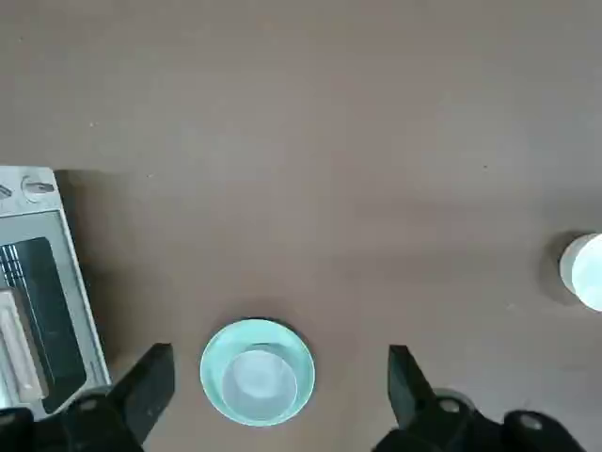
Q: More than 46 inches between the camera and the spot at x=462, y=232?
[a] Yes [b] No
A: [b] No
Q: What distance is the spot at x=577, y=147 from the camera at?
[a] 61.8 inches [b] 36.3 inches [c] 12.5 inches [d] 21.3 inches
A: [d] 21.3 inches
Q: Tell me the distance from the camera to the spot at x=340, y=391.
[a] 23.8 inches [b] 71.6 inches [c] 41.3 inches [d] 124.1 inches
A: [a] 23.8 inches
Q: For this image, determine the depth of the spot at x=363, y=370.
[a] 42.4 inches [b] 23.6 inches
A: [b] 23.6 inches
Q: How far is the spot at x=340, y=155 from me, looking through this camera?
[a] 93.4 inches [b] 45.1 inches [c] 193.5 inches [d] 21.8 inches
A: [d] 21.8 inches
